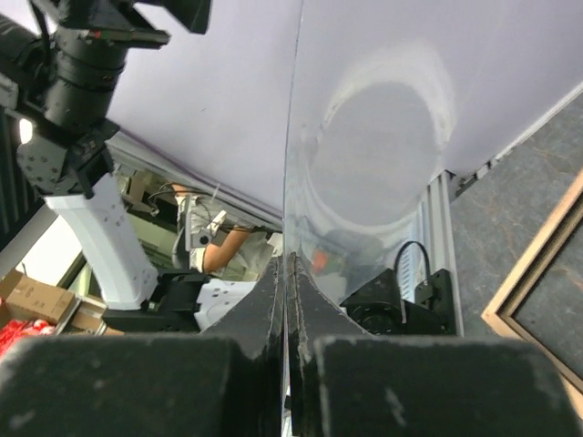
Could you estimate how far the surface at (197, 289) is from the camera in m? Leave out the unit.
0.53

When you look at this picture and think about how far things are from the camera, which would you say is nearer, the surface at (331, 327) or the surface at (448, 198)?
surface at (331, 327)

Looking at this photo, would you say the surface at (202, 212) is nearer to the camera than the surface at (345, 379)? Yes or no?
no

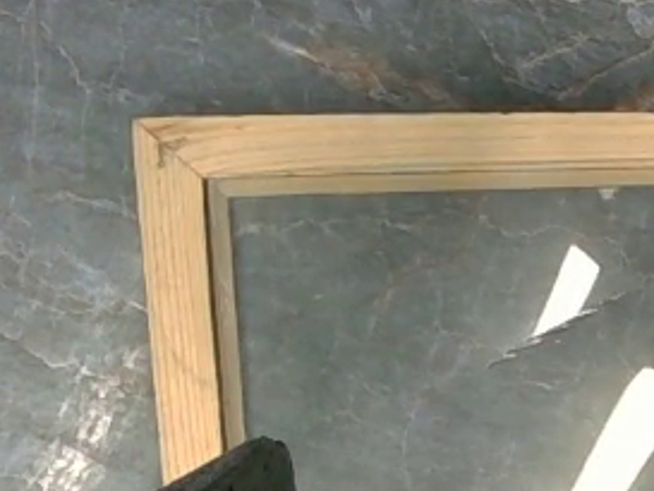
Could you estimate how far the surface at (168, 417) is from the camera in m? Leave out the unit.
0.28

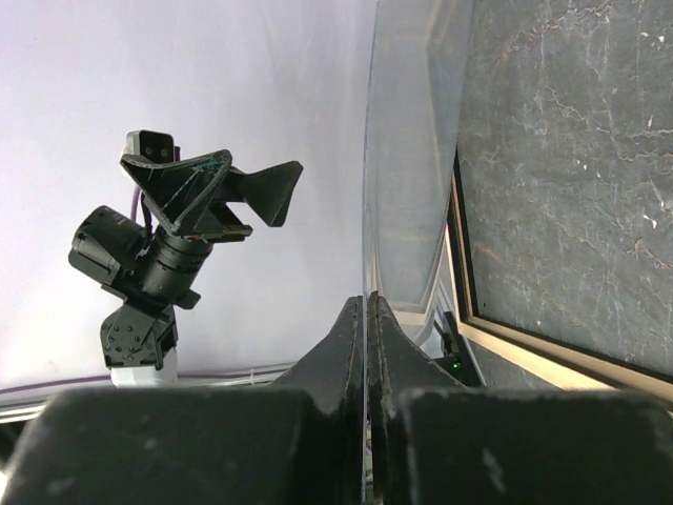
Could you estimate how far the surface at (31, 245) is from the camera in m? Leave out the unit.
0.79

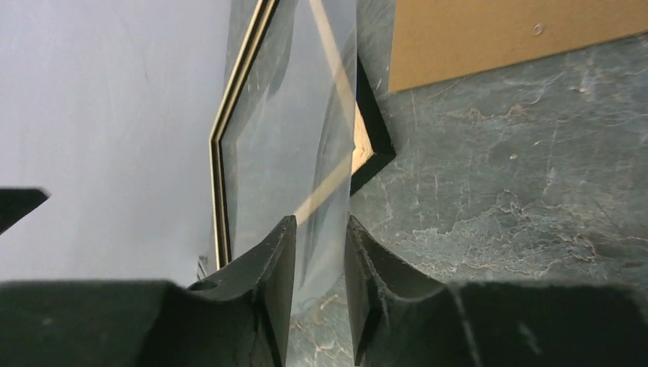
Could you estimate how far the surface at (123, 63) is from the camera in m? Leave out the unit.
0.67

